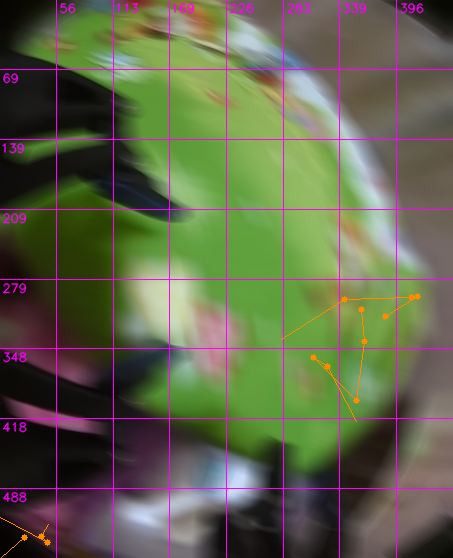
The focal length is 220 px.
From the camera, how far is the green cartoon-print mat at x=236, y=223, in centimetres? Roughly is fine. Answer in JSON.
{"result_cm": 20}
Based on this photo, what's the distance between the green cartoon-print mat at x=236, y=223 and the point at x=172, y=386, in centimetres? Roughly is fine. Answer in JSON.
{"result_cm": 16}
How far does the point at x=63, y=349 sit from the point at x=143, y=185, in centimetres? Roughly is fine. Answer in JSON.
{"result_cm": 12}
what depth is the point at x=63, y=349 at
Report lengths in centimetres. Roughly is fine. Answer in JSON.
{"result_cm": 11}
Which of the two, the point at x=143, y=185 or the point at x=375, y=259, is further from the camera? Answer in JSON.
{"result": "point at x=375, y=259"}
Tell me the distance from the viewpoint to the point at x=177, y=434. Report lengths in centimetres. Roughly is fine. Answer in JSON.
{"result_cm": 14}
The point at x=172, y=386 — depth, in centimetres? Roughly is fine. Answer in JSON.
{"result_cm": 15}
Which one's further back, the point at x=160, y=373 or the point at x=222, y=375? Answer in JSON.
{"result": "point at x=222, y=375"}
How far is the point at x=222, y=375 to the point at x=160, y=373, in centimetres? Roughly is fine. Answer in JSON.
{"result_cm": 5}
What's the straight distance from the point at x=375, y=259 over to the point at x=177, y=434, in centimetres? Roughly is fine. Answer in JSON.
{"result_cm": 49}
